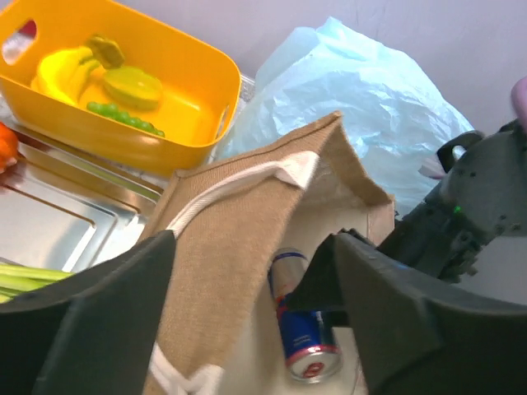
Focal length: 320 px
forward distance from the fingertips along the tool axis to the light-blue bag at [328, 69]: 309 mm
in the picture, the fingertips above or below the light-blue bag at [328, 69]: below
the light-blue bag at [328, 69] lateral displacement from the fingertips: right by 90 mm
